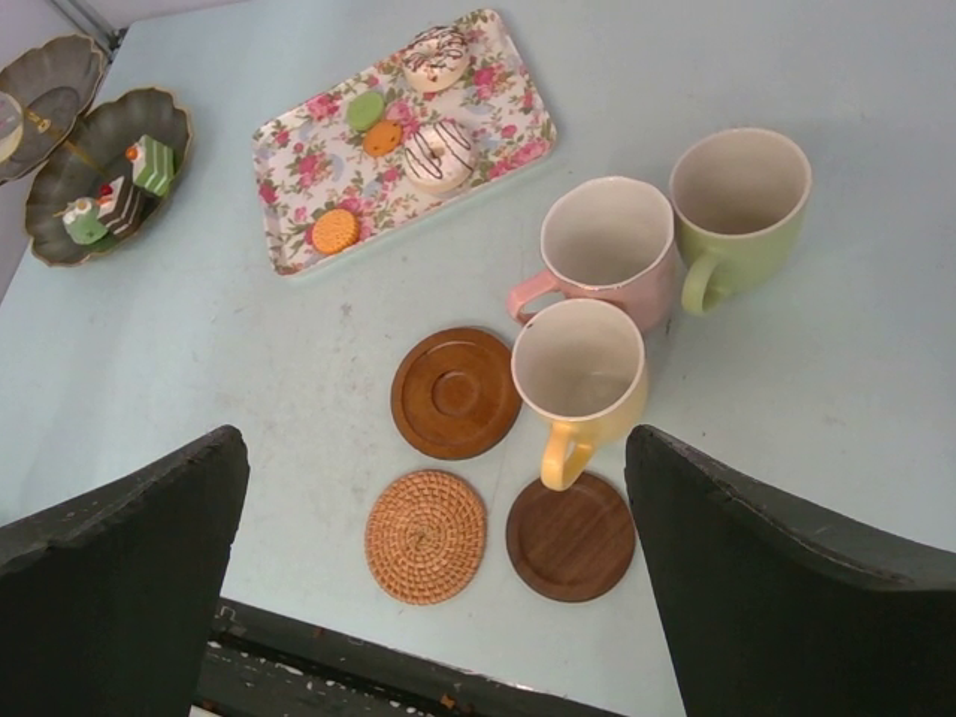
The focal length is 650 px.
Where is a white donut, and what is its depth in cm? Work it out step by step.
Pixel: (436, 56)
Opposite edges: (410, 85), (461, 34)
Size in the image = √((461 - 410)² + (85 - 34)²) = 72 px
Actual size ≈ 6.9 cm
Depth = focal length × actual size / size in the image = 650 × 6.9 / 72 = 62.3 cm
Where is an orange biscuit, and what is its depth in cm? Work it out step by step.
Pixel: (335, 230)
Opposite edges: (313, 243), (355, 219)
Size in the image = √((355 - 313)² + (243 - 219)²) = 48 px
Actual size ≈ 4.8 cm
Depth = focal length × actual size / size in the image = 650 × 4.8 / 48 = 65.0 cm
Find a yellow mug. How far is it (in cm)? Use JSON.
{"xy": [577, 362], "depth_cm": 44.8}
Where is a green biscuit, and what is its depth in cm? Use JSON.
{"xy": [366, 108], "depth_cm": 67.4}
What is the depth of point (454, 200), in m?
0.592
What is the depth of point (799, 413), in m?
0.429
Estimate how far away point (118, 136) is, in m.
0.781
